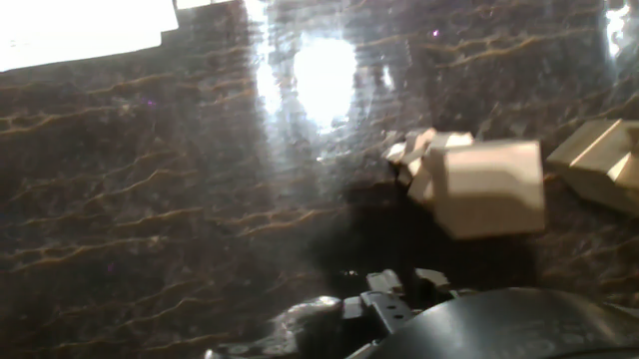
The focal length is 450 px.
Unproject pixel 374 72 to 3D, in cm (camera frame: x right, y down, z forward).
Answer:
(5.2, -11.7, 47.8)

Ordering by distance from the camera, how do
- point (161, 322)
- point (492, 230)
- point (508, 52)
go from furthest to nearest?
1. point (161, 322)
2. point (508, 52)
3. point (492, 230)

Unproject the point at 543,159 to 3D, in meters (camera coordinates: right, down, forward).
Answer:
(0.233, -0.025, 0.486)

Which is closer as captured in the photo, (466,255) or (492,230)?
(492,230)

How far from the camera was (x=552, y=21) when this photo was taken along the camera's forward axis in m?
0.469

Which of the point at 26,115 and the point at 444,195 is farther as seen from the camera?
the point at 26,115

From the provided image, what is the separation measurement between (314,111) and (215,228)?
16.9cm

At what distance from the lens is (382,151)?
48.7 cm

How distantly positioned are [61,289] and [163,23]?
315 millimetres

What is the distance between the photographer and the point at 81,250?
1.651ft

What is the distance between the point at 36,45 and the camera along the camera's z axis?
477 millimetres

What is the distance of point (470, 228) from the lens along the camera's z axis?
247 mm

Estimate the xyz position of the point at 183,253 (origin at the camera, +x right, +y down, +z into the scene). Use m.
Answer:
(-0.159, 0.079, 0.503)

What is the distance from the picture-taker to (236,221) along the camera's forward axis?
0.498m

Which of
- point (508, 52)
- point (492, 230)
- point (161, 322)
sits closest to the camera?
point (492, 230)

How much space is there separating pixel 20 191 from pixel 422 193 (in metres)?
0.444

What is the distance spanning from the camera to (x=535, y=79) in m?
0.476

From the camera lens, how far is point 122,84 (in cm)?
48.2

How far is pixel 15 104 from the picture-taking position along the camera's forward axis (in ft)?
1.590

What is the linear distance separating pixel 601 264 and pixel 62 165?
59.9 centimetres

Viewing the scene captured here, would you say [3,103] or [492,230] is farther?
[3,103]

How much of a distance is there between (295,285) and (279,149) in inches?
6.06

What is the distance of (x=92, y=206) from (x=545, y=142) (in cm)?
49.5
